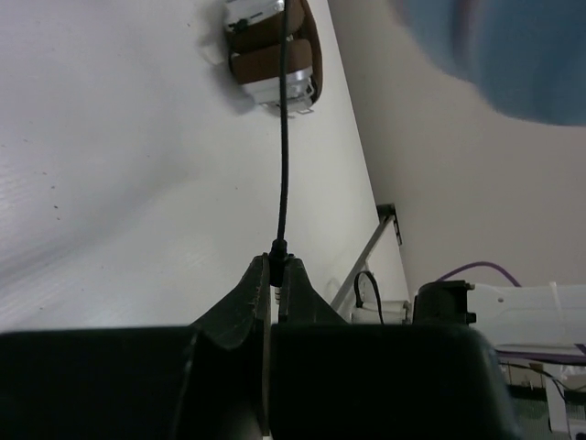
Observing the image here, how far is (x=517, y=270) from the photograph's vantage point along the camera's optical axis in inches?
28.83

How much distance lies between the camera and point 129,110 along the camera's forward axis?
9.68 inches

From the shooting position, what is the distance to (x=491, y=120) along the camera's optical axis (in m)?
0.675

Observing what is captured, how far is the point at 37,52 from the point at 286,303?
211mm

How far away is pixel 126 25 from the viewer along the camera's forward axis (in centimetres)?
25.2

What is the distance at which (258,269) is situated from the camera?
0.124 meters

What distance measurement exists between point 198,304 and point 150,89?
16.6 centimetres

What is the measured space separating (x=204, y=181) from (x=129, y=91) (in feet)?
0.288

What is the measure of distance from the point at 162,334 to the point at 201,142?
290mm

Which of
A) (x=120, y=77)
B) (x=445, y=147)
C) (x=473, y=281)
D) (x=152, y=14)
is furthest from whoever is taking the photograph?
(x=473, y=281)

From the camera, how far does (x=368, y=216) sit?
26.13 inches

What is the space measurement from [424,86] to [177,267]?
0.634 meters

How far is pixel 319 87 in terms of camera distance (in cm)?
44.4

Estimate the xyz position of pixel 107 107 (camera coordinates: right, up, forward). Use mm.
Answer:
(-123, 73, 232)

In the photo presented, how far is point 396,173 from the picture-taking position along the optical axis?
2.575ft

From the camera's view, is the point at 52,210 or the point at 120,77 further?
the point at 120,77

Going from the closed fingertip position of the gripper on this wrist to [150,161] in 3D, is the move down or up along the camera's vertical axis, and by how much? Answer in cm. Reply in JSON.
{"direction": "up", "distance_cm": 6.1}

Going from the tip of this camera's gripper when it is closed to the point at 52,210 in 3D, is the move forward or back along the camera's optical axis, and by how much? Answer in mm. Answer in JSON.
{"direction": "forward", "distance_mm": 47}

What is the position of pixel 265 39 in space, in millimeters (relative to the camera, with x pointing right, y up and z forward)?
(-29, 164, 324)

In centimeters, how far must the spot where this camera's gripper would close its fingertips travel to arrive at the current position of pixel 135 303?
13.4

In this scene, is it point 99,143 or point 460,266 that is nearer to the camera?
point 99,143

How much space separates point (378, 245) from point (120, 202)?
51.7cm

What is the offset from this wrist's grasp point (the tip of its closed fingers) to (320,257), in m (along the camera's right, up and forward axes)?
(0.037, -0.029, 0.321)

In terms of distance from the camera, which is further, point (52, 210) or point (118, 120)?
point (118, 120)

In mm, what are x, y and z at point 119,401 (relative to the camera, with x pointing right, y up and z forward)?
(-15, -15, 30)

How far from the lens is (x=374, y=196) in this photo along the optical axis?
2.687 feet

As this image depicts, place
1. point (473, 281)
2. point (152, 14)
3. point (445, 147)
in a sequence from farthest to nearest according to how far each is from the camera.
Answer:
point (473, 281)
point (445, 147)
point (152, 14)
